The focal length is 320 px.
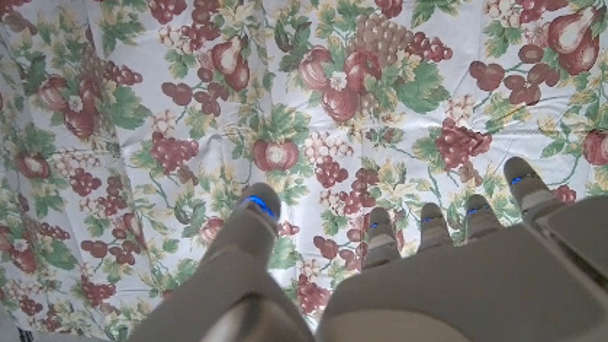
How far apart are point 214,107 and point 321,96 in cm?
22.6

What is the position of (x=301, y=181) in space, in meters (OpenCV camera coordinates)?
(-0.001, 0.019, 0.635)

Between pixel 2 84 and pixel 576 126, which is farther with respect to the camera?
pixel 2 84

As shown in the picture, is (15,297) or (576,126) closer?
(576,126)

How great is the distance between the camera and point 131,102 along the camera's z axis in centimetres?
68.7

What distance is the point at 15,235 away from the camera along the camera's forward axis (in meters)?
0.91

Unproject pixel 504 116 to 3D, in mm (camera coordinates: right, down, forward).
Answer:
(329, -82, 478)

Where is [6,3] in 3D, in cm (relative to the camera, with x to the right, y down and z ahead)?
(-57.3, -30.5, 72.9)

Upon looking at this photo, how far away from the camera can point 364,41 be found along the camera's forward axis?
1.724 feet

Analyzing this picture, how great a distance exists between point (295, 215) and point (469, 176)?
341 millimetres

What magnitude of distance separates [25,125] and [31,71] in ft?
0.37

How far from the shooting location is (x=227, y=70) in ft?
2.07

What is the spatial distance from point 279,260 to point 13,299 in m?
0.76

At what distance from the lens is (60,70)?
2.431 ft

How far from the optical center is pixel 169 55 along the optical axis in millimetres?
654

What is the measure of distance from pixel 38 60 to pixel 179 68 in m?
0.31

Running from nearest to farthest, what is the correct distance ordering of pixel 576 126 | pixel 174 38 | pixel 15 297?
pixel 576 126
pixel 174 38
pixel 15 297

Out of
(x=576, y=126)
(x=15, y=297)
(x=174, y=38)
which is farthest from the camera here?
(x=15, y=297)

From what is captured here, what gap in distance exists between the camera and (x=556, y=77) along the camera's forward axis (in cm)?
43.8

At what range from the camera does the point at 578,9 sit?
408mm

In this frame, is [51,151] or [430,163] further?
[51,151]

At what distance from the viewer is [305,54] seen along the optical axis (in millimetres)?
544

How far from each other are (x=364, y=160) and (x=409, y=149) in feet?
0.28
